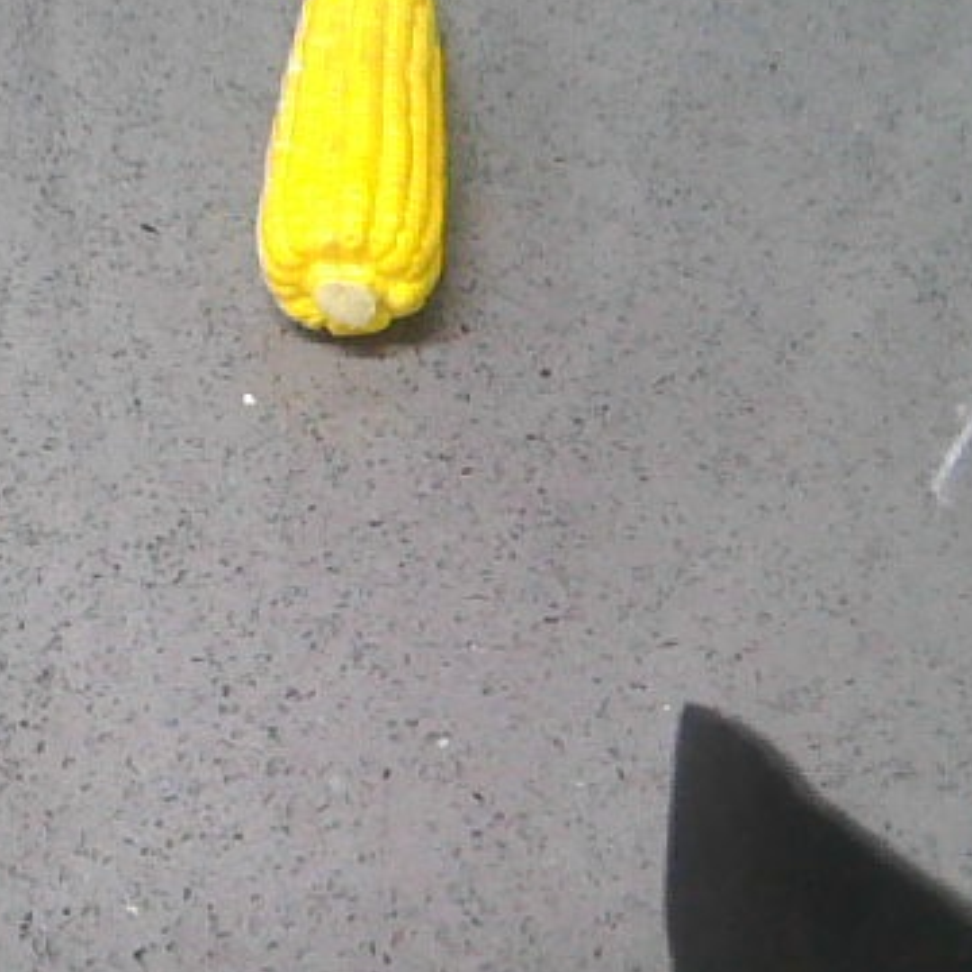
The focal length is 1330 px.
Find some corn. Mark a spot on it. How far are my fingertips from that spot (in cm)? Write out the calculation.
Where the fingertips would meet: at (336, 857), depth ≈ 11.7 cm
Corn: at (349, 214), depth ≈ 34.5 cm
Forward = object depth − fingertip depth = 34.5 − 11.7 = 22.8 cm
Right of the fingertips ≈ 0.9 cm
Down from the fingertips ≈ -10.4 cm
Straight-line distance = √(forward² + right² + down²) = √(22.8² + 0.9² + (-10.4)²) = 25.1 cm
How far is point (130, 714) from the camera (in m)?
0.304
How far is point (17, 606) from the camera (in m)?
0.320
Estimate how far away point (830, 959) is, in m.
0.087
